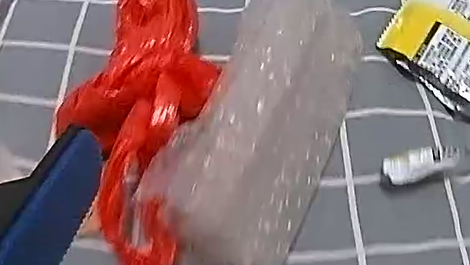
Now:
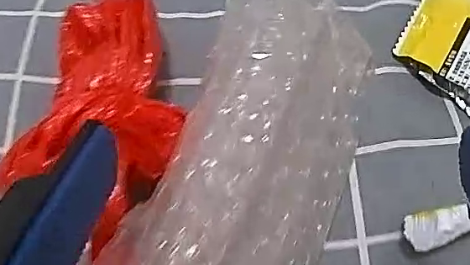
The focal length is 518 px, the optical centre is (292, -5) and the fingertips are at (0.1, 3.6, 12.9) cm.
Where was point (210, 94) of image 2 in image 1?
[237, 59]
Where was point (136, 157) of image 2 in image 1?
[182, 96]
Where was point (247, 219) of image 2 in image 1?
[263, 156]
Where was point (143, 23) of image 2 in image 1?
[186, 6]
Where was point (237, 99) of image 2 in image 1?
[257, 68]
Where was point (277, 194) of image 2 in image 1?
[286, 139]
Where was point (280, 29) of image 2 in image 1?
[293, 18]
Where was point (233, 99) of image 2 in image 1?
[254, 68]
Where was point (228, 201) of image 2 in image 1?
[249, 140]
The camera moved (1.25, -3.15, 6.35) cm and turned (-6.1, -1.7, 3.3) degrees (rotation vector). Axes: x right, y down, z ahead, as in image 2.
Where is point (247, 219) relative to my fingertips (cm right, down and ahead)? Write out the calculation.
In image 1: (263, 156)
Lens distortion: too large to triangulate
Depth ≈ 14.1 cm
Right of the camera ≈ -1.3 cm
Down from the camera ≈ 6.6 cm
Offset = (right, down, depth) − fingertips = (-1.3, 6.6, 14.1) − (0.1, 3.6, 12.9) = (-1.4, 3.0, 1.2) cm
Between the fingers? no
